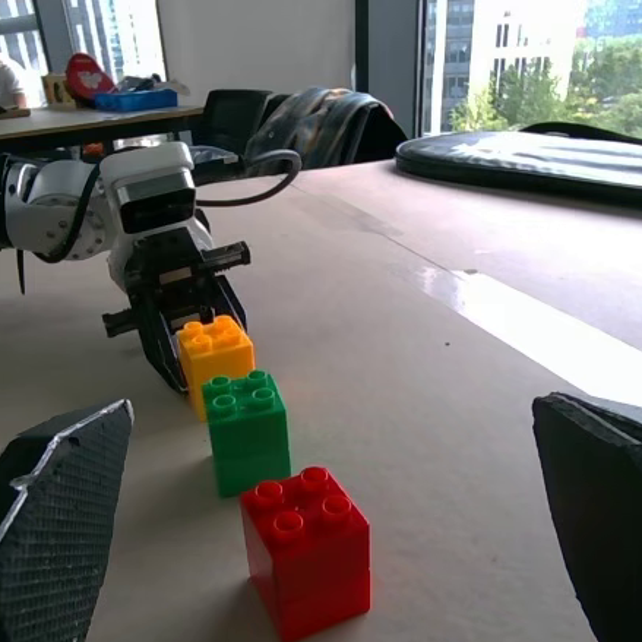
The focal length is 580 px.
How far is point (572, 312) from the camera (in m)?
0.358
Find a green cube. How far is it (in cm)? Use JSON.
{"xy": [246, 416], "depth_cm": 22.7}
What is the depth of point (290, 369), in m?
0.327
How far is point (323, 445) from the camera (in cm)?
26.2
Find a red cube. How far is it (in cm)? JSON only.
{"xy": [304, 527], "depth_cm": 16.7}
